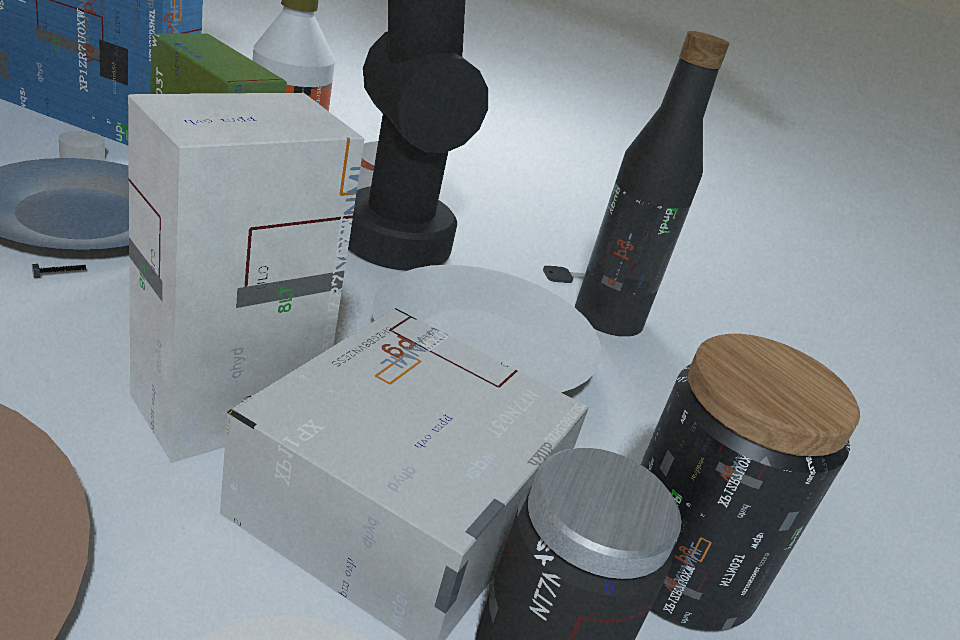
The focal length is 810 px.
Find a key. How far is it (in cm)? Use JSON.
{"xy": [560, 274], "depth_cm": 71.7}
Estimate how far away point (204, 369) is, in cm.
41.3
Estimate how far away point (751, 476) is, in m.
0.358
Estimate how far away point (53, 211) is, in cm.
61.6
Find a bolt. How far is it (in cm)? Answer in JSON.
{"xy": [55, 269], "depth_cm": 55.0}
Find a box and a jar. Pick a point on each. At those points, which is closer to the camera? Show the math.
Box: pixel (394, 468), depth ≈ 36.7 cm
Jar: pixel (583, 552), depth ≈ 30.3 cm
Comparison: 30.3 < 36.7
Closer to the camera: jar
